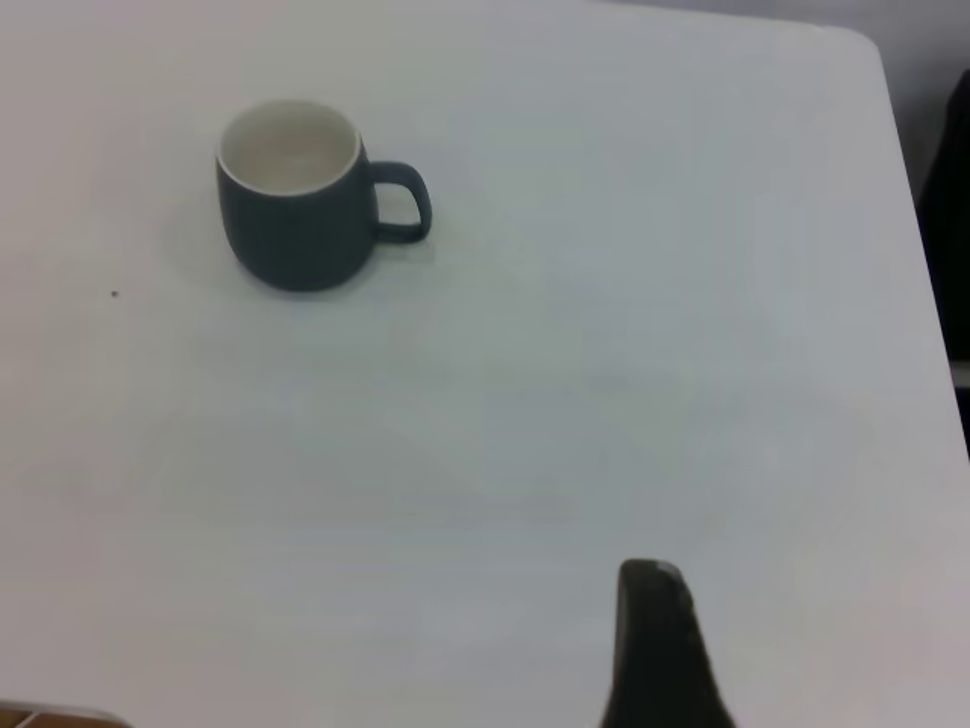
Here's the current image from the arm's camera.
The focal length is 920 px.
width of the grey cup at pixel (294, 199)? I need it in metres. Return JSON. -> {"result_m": 0.101}
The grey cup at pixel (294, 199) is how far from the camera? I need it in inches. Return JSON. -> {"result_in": 20.2}
